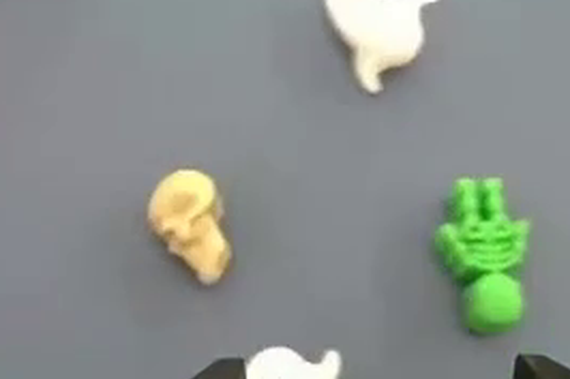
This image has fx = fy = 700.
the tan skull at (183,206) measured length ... 2.3 cm
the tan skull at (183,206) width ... 1.4 cm
